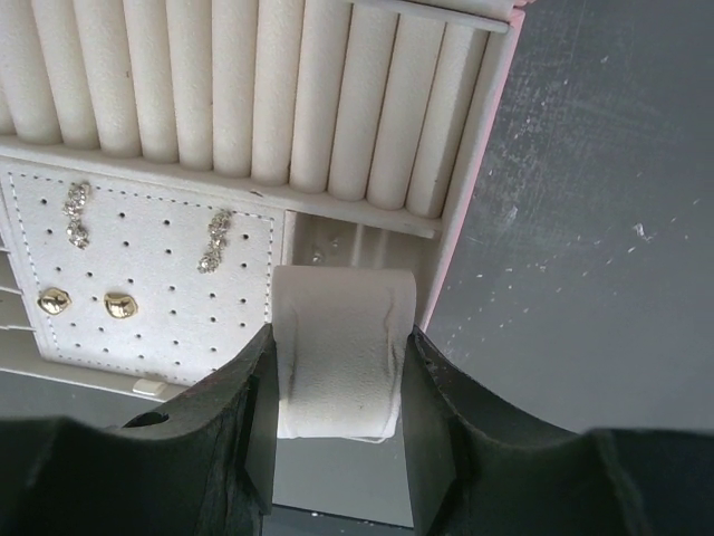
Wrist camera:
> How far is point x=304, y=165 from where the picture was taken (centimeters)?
14.6 cm
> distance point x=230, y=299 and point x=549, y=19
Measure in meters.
0.169 m
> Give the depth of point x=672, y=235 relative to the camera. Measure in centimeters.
21.7 cm
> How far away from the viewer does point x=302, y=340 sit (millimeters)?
124 mm
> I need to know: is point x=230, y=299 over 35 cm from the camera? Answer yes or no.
No
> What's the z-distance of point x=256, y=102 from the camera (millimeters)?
137 mm
